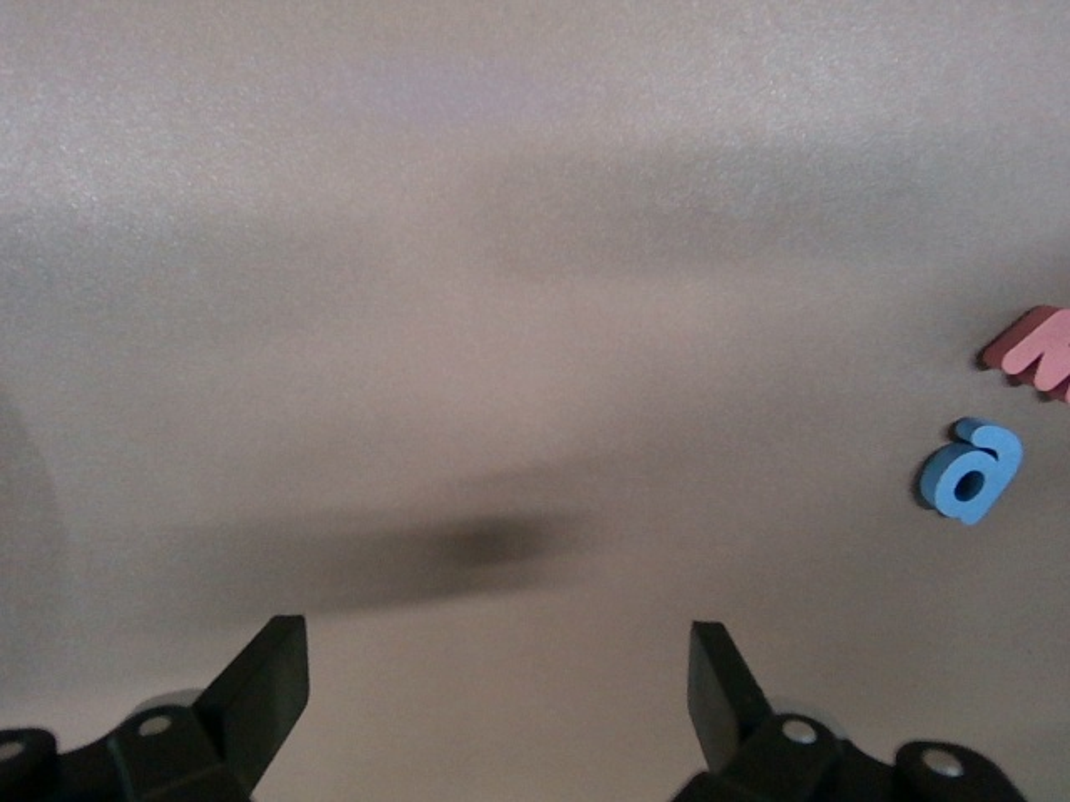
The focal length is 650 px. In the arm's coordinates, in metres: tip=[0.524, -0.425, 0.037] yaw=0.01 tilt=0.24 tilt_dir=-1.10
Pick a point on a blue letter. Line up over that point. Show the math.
Blue letter: at (963, 477)
Going straight down, the gripper lands at: (491, 560)
Error right in the image ≈ 0.159 m
Error up in the image ≈ 0.018 m
Image right, in the arm's axes = (cos(yaw), sin(yaw)) = (cos(0.01), sin(0.01)) = (1.000, 0.010)
Image up, in the arm's axes = (-sin(yaw), cos(yaw)) = (-0.010, 1.000)
Move = error right × image right + error up × image up = 0.159 × (1.000, 0.010) + 0.018 × (-0.010, 1.000) = (0.159, 0.020) m
Target = tip + move = (0.524, -0.425) + (0.159, 0.020) = (0.683, -0.405) m
Length of the move = √(0.159² + 0.020²) = 0.160 m
Lined up to begin with (within 0.02 m)? 0.160 ≥ 0.02, so no
